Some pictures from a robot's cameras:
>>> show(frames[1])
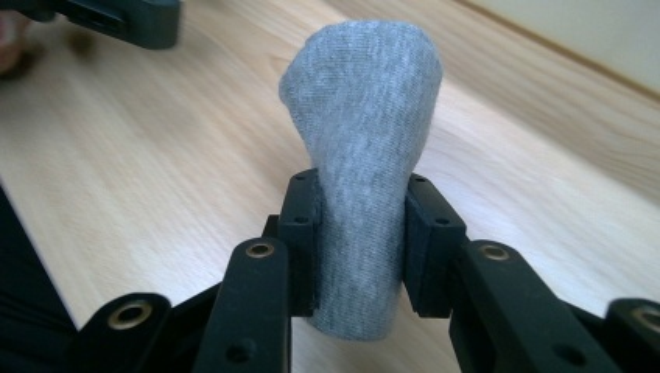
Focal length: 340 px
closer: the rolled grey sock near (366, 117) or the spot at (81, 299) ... rolled grey sock near (366, 117)
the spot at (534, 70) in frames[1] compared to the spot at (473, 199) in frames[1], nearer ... spot at (473, 199) in frames[1]
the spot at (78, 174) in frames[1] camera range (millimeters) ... 159
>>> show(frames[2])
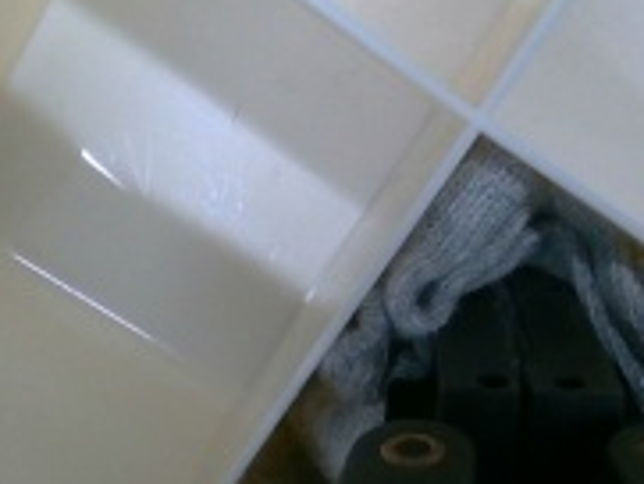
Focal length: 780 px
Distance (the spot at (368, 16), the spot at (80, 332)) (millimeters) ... 66
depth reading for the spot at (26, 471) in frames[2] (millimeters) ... 98
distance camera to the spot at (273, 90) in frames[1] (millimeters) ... 165
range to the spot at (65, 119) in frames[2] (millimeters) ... 126
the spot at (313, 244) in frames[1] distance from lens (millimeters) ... 74
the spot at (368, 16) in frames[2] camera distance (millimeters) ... 117
